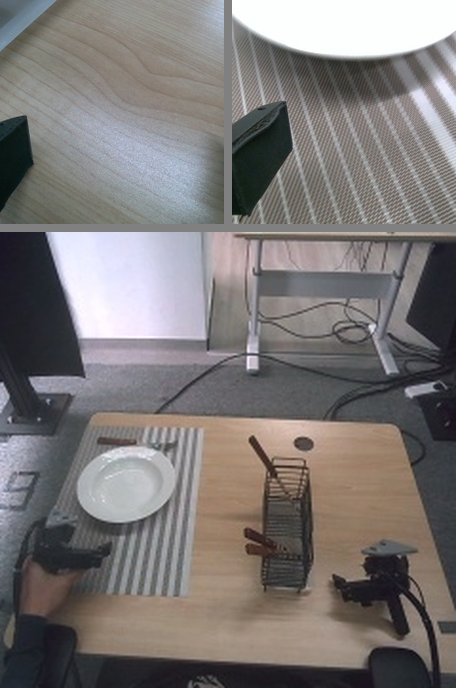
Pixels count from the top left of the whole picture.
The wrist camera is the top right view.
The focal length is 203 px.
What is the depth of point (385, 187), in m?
0.122
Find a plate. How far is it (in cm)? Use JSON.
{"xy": [353, 23], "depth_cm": 17.9}
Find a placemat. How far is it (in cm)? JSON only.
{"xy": [371, 153], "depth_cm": 13.1}
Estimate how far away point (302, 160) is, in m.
0.126
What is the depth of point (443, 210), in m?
0.118
